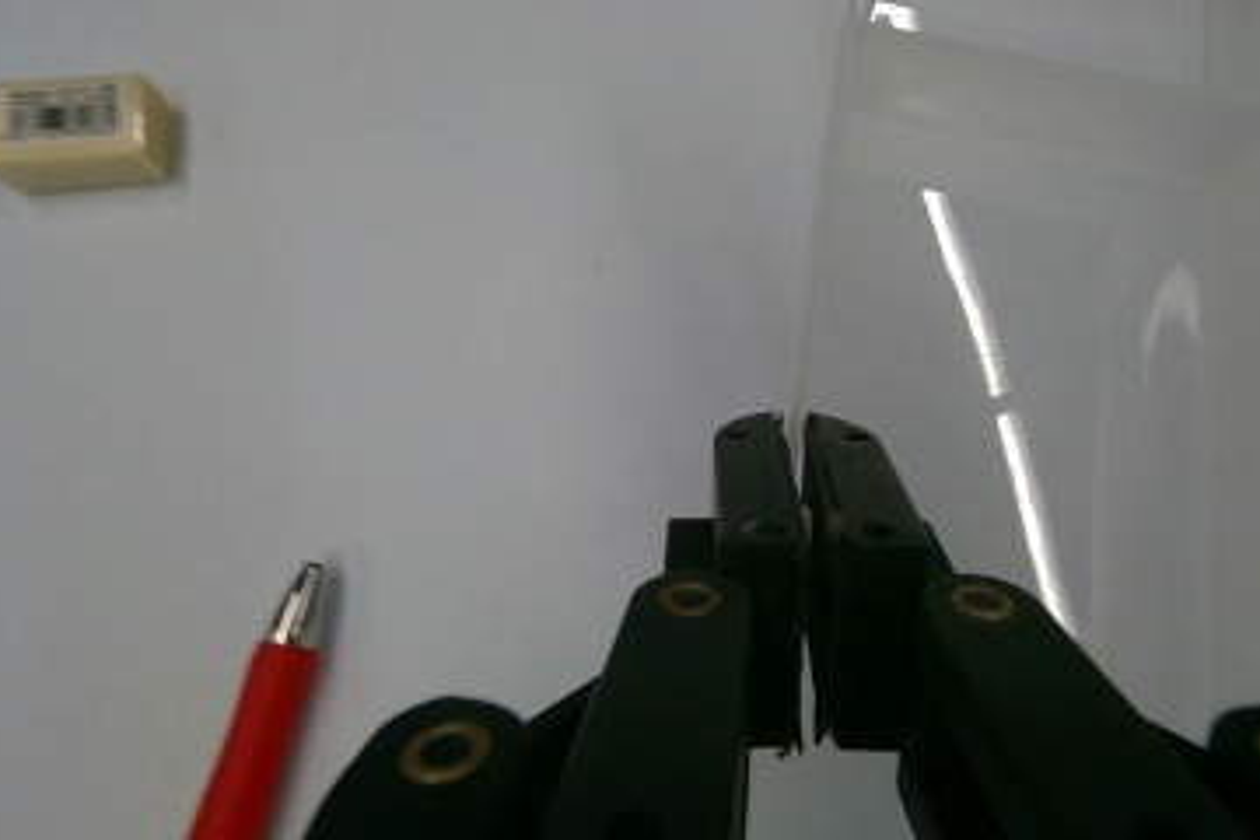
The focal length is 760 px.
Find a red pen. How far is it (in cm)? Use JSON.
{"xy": [260, 719], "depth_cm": 14.0}
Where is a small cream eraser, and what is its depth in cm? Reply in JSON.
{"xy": [75, 124], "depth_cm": 17.2}
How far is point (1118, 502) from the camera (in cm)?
18.0
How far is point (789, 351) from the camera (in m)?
0.184
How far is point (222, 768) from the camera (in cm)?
13.7
